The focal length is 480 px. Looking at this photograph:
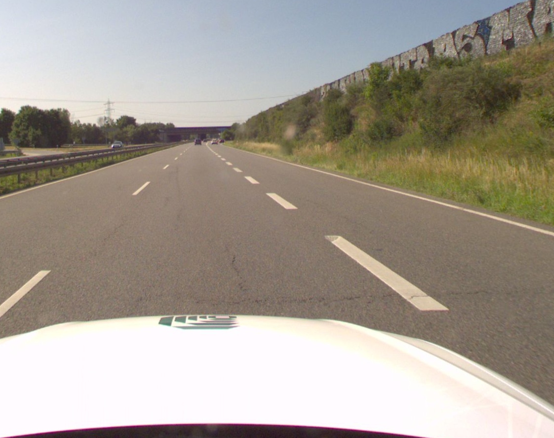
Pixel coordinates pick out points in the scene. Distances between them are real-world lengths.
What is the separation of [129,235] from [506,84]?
17.3 meters

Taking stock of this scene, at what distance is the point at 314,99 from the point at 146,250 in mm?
48312

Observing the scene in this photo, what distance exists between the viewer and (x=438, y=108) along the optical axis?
21584 millimetres

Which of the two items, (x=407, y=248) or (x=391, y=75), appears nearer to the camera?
(x=407, y=248)

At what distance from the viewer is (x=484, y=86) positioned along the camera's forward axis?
19.8m

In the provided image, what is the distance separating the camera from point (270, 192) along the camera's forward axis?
1365cm

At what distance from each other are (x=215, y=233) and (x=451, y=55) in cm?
2589

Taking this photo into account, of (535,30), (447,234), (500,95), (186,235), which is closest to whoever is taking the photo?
(186,235)

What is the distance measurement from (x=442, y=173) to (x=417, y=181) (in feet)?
3.10

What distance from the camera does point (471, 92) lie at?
20.3 m

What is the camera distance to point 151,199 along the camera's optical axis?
39.6 feet

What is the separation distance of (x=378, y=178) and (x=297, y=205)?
6652 mm

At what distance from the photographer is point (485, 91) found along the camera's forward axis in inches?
771

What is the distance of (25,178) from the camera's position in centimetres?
1842

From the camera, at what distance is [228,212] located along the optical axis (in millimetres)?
10062

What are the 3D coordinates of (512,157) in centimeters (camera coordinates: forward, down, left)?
(1635, -202, -717)

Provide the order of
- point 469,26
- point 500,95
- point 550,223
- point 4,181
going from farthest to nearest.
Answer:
point 469,26 → point 500,95 → point 4,181 → point 550,223

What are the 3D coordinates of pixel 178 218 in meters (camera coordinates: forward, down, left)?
(9.13, -0.01, 1.94)

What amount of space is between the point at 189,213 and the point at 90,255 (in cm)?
378

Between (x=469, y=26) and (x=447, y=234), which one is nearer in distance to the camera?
(x=447, y=234)

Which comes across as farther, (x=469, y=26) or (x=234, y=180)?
(x=469, y=26)

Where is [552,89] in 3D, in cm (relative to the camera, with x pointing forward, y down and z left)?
(1749, -444, -909)

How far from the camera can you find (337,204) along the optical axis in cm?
1139
